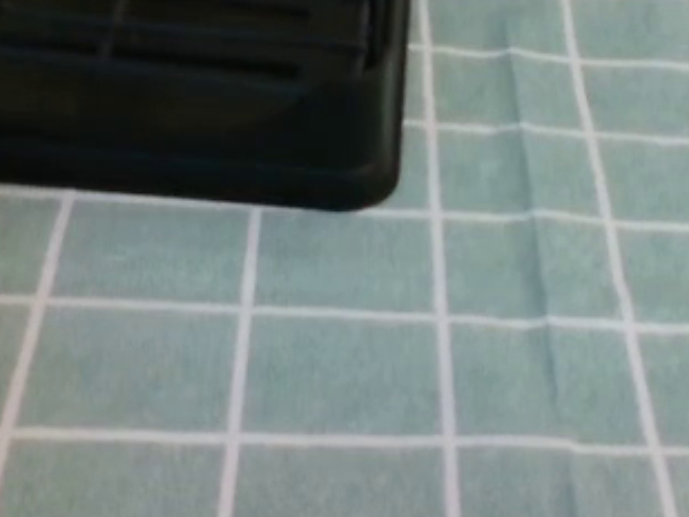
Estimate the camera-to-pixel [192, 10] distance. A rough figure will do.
Around 424 mm
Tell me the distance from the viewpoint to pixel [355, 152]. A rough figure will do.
Around 367 mm
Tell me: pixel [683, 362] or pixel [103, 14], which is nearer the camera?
Pixel [683, 362]
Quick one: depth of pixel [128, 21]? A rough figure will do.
Around 410 mm
